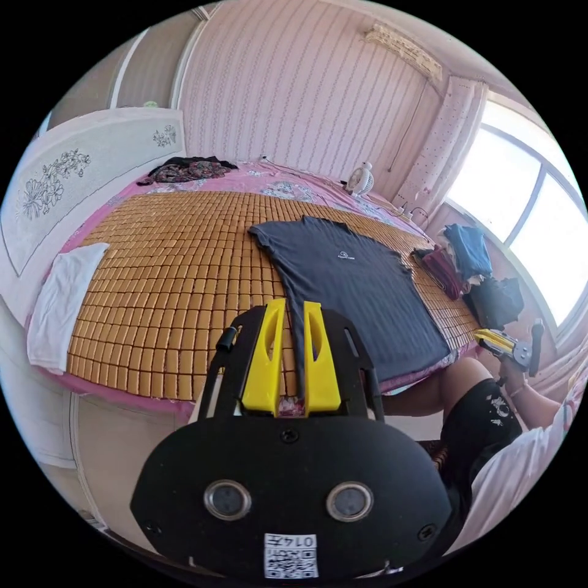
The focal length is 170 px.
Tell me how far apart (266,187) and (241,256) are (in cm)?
82.4

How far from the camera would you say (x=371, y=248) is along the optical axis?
0.771 m

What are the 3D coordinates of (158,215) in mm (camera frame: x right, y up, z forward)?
(-602, 366, 554)

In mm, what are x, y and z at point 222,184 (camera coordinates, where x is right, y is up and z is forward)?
(-486, 757, 919)

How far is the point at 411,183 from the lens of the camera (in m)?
1.929

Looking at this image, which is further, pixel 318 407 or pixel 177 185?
pixel 177 185

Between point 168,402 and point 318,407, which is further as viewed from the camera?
point 168,402

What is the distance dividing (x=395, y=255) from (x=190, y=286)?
35.80 inches

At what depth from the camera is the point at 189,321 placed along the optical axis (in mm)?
330

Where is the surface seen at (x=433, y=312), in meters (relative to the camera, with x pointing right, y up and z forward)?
(0.574, -0.054, 0.590)

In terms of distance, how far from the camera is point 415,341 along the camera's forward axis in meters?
0.455

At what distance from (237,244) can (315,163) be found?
213.0cm

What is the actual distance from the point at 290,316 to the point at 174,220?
2.046ft

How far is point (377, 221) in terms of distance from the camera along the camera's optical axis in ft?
3.727

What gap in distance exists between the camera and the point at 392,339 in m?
0.439

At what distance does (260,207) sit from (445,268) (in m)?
1.016

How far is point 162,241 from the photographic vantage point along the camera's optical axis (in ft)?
1.521

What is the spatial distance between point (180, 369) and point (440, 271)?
113.7 cm

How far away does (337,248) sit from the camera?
681 mm

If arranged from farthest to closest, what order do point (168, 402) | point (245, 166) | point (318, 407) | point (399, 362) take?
1. point (245, 166)
2. point (399, 362)
3. point (168, 402)
4. point (318, 407)

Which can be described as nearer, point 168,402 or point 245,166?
point 168,402

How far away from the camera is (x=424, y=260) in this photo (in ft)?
2.592

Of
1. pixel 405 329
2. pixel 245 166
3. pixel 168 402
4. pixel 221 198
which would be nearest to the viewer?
pixel 168 402
